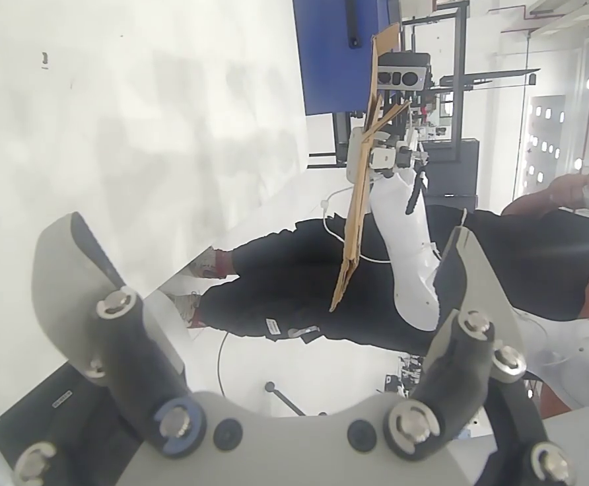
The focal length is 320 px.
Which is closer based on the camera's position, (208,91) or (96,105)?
(96,105)

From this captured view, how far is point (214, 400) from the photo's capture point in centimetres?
6.5

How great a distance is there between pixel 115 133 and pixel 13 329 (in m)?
0.165

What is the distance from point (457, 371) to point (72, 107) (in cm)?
28.7

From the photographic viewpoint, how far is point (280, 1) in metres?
0.525

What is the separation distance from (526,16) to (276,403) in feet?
25.047

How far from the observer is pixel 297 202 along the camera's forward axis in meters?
2.459

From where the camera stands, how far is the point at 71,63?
220 mm

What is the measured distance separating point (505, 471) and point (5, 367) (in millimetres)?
271

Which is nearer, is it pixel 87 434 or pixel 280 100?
pixel 87 434

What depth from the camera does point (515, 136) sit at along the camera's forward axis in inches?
218.03

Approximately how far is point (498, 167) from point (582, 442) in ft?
22.332

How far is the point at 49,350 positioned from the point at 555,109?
770.1 cm

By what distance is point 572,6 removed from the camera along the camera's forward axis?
4.974 metres

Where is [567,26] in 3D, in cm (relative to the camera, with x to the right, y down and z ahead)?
(511.3, -400.5, 516.5)

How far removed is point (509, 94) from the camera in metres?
5.340

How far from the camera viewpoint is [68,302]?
7.7 cm

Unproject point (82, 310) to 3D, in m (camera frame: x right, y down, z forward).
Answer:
(-0.052, 0.017, 0.077)

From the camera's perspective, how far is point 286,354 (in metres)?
2.303

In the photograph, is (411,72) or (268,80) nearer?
(411,72)

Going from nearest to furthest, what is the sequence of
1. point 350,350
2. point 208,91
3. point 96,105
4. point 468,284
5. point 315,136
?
1. point 468,284
2. point 96,105
3. point 208,91
4. point 315,136
5. point 350,350

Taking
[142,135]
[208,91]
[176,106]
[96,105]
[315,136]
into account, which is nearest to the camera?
[96,105]

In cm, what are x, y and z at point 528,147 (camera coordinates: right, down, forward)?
(449.3, -181.2, 573.6)
